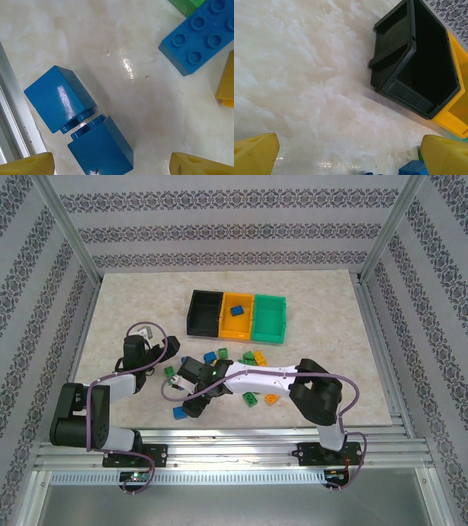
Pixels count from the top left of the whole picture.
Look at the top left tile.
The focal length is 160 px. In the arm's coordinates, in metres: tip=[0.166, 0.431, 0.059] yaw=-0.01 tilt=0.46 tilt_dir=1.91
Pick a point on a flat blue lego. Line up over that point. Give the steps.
Flat blue lego: pixel (203, 39)
Going straight down, the gripper lands at: (115, 151)
Offset right in the picture ≈ 0.059 m
Offset up in the picture ≈ 0.077 m
Picture right, in the arm's axes = (cos(yaw), sin(yaw)) = (cos(-0.01), sin(-0.01)) = (1.000, -0.010)
Picture up, in the arm's axes = (-sin(yaw), cos(yaw)) = (0.010, 1.000)
Move = offset right * picture right + offset up * picture up = 0.059 * (1.000, -0.010) + 0.077 * (0.010, 1.000) = (0.060, 0.076) m
Target = tip + move = (0.166, 0.431) + (0.060, 0.076) = (0.226, 0.507) m
Distance to move = sqrt(0.060^2 + 0.076^2) = 0.097 m
Lined up to begin with (within 0.02 m)? 0.097 >= 0.02, so no
